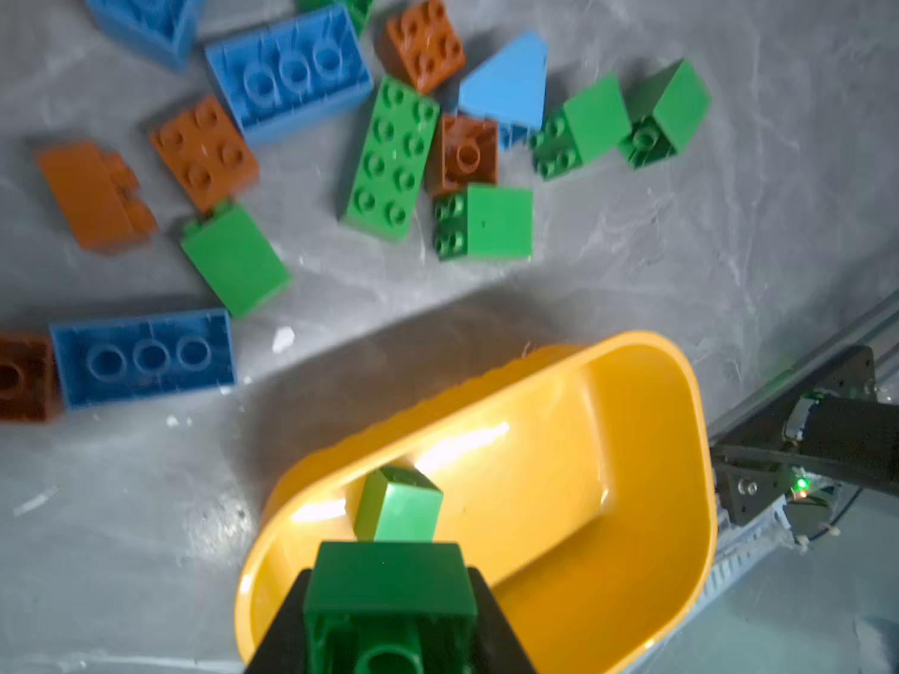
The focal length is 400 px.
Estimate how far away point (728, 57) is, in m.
0.280
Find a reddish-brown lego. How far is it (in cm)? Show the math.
Pixel: (206, 153)
Endpoints: (175, 176), (239, 134)
Apparent span = sqrt((239 - 175)^2 + (176 - 134)^2) = 77 px
True span: about 3.2 cm
Depth = focal length * true span / apparent span = 400 * 3.2 / 77 = 16.6 cm
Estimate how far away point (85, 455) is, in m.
0.182
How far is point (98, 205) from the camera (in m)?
0.149
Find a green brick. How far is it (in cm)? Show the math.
Pixel: (397, 143)
Endpoints: (362, 151), (424, 168)
Apparent span = sqrt((424 - 362)^2 + (168 - 151)^2) = 64 px
True span: about 3.1 cm
Depth = focal length * true span / apparent span = 400 * 3.1 / 64 = 19.4 cm
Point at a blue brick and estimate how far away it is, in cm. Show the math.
Pixel: (293, 76)
Endpoints: (224, 98), (361, 50)
Apparent span = sqrt((361 - 224)^2 + (98 - 50)^2) = 145 px
True span: about 6.5 cm
Depth = focal length * true span / apparent span = 400 * 6.5 / 145 = 17.9 cm
